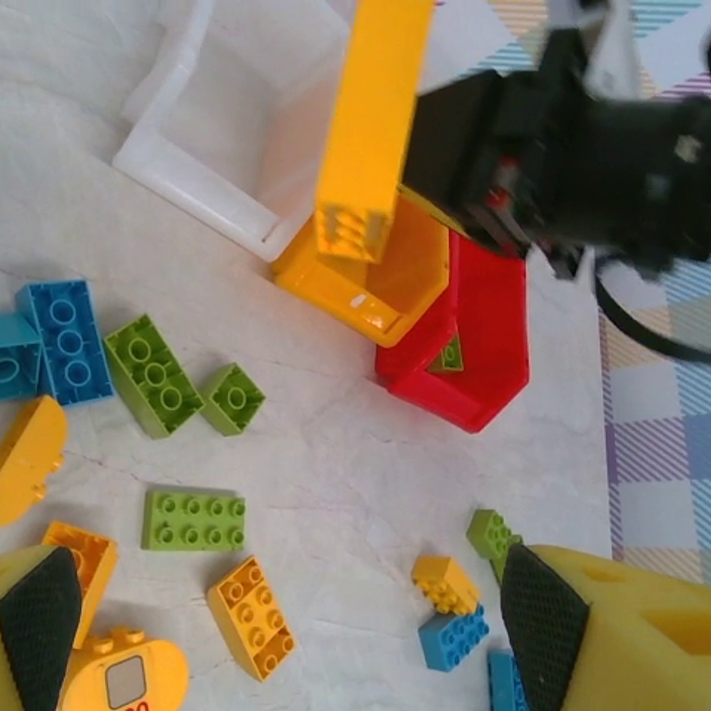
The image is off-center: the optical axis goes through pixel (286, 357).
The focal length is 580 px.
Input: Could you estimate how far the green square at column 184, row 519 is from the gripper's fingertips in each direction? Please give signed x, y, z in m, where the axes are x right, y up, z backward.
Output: (-0.058, -0.056, -0.235)
